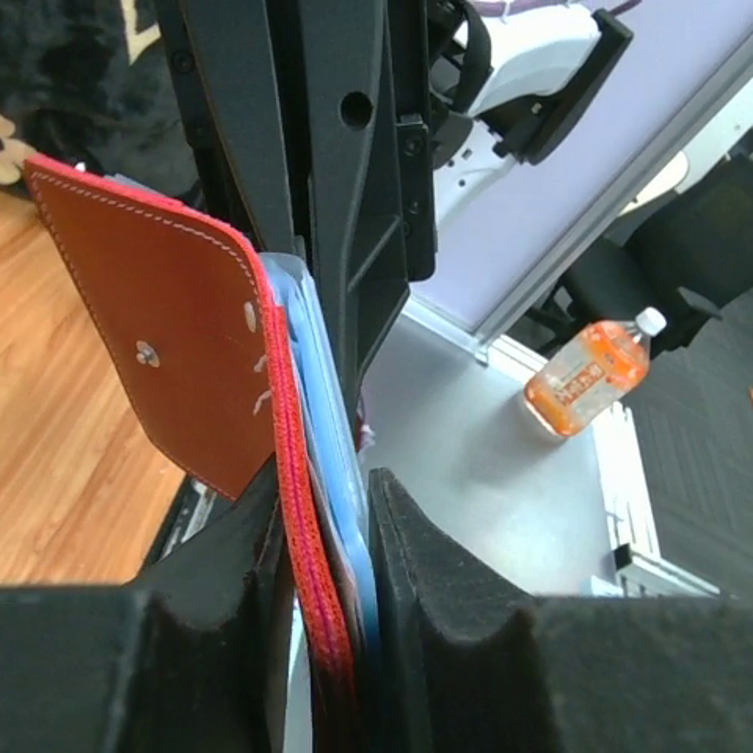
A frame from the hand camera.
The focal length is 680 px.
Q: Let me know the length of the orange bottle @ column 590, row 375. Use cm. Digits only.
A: 20.1
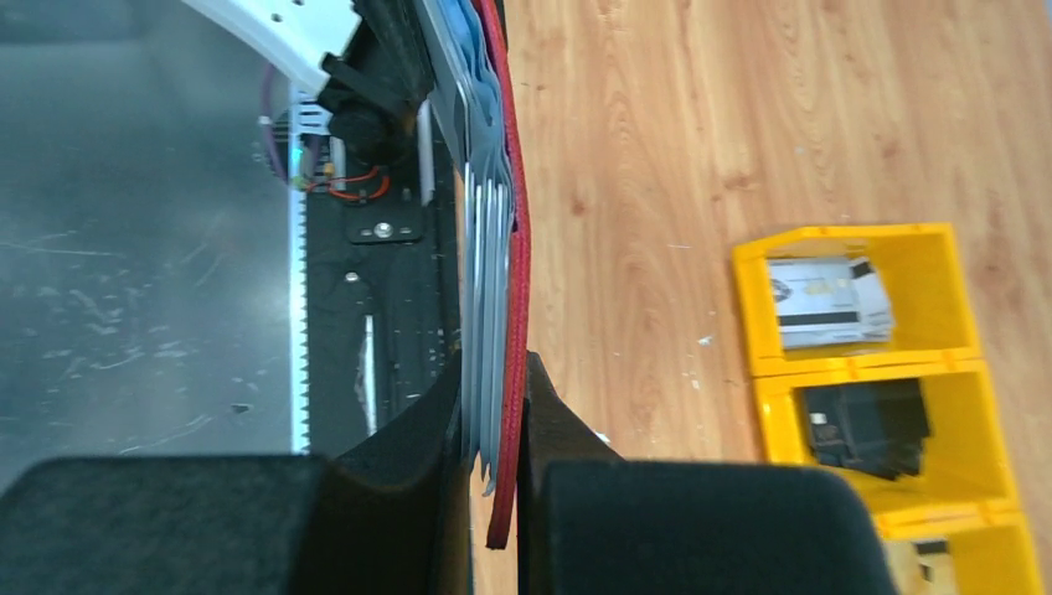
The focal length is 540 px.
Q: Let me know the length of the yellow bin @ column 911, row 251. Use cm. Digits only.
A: 18.3
